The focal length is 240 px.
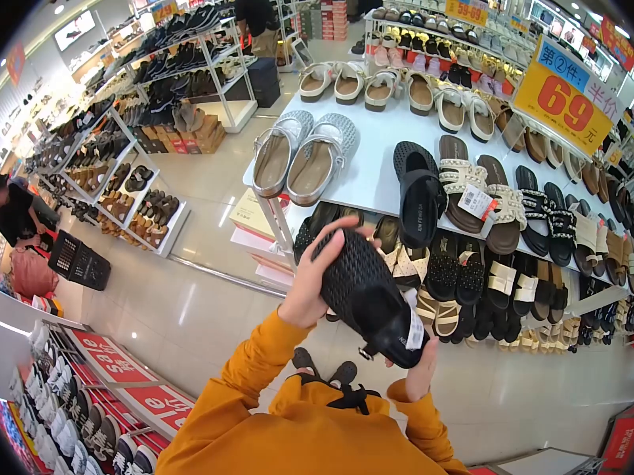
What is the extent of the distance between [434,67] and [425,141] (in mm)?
1324

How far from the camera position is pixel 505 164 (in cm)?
45.3

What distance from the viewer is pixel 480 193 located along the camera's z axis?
1.140 feet

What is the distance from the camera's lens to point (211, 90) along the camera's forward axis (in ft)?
6.13

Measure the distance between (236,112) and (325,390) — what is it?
2523 mm

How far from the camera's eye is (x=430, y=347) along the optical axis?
28.4 cm

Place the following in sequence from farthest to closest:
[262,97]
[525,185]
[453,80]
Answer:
[262,97]
[453,80]
[525,185]

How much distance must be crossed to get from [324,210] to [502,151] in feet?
1.81

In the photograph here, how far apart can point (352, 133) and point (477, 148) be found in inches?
12.60

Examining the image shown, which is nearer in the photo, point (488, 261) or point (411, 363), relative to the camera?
point (411, 363)

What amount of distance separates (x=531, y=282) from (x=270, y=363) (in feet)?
2.58

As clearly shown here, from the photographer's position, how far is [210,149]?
2.18m

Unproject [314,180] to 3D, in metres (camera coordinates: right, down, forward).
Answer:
(-0.004, -0.101, 0.423)

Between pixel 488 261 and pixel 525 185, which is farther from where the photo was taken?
pixel 488 261

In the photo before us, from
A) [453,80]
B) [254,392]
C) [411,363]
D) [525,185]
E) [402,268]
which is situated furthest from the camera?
[453,80]

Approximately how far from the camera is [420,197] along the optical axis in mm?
391

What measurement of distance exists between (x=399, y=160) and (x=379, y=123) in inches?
6.00

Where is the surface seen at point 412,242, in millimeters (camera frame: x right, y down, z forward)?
(145, 7, 351)

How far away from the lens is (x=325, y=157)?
1.462ft

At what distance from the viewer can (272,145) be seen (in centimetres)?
47.9

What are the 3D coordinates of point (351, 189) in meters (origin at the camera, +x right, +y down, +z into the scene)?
(0.061, -0.086, 0.428)

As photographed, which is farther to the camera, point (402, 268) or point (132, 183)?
point (132, 183)

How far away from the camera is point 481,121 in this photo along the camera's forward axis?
19.87 inches
